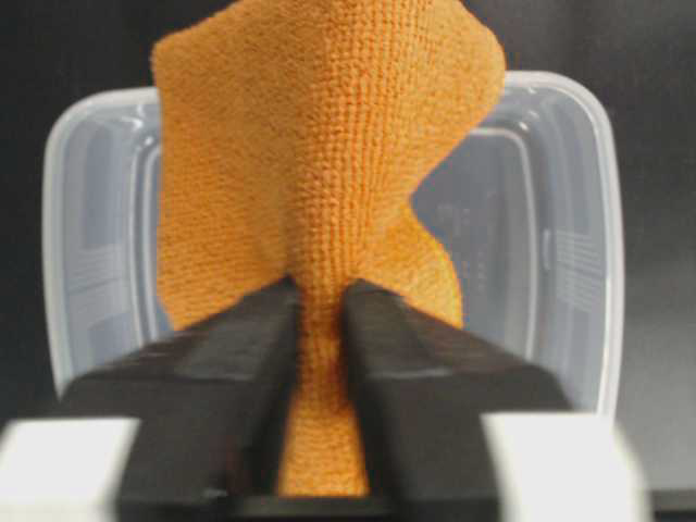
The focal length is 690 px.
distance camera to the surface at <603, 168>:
26.9 cm
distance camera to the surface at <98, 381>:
8.3 cm
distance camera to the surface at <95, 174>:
28.6 cm
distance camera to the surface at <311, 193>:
13.7 cm
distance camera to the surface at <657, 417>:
31.0 cm
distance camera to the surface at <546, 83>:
25.1 cm
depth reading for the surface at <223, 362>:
9.8 cm
